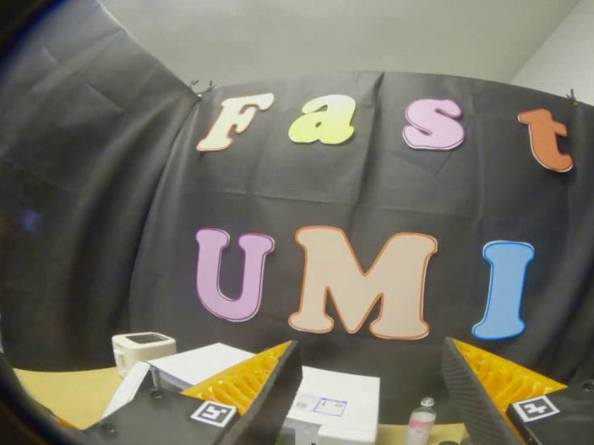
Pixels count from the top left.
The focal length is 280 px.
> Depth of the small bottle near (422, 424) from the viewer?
40.6 centimetres
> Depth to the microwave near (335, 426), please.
28.7 centimetres
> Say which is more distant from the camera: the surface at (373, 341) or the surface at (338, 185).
the surface at (338, 185)
